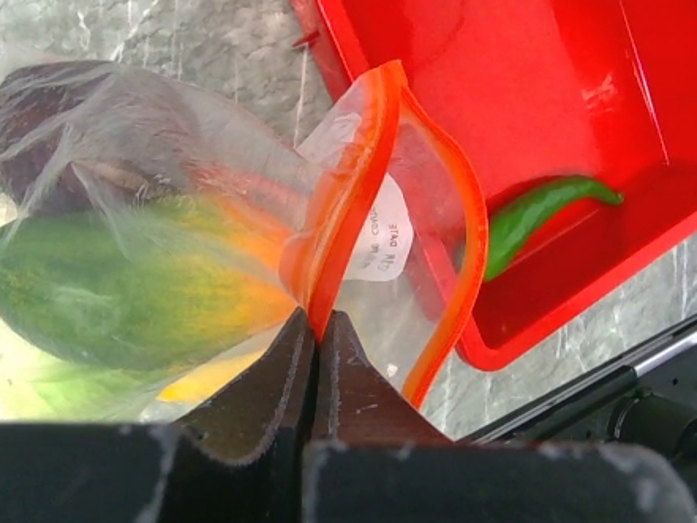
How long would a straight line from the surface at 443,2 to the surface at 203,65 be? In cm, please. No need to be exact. Just about 17 cm.
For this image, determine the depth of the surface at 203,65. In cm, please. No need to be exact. Depth: 36 cm.
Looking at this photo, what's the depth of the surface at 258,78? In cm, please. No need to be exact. It's 37 cm away.
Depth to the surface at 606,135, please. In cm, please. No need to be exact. The depth is 47 cm.
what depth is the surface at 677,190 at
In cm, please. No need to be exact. It's 45 cm away.
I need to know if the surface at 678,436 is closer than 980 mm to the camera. yes
